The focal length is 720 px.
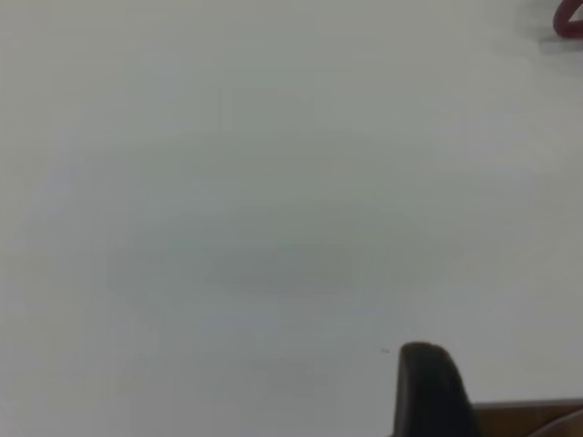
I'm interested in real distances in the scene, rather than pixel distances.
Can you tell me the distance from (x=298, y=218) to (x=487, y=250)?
0.124 meters

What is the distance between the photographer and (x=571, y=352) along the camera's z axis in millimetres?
445

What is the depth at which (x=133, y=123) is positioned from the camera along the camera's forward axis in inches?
20.01

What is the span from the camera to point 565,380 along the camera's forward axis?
1.437ft

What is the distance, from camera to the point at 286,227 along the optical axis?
475 mm

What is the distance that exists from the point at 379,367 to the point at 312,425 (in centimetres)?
5.4

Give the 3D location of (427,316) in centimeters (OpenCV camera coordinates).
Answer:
(8.4, 6.1, 45.2)

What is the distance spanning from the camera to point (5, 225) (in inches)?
18.62

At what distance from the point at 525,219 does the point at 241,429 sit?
22.8 centimetres

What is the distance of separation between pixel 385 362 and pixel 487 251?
0.332ft

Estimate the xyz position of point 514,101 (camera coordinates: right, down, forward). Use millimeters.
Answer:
(159, -83, 522)

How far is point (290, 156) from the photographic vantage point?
19.65 inches

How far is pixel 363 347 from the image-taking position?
44.3 centimetres

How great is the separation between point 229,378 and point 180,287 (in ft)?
0.217

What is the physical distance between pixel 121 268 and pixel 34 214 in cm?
7.0

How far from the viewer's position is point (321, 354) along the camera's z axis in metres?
0.440

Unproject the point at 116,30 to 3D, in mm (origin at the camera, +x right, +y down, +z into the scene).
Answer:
(-130, -140, 544)

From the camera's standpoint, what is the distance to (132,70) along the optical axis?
0.528 m
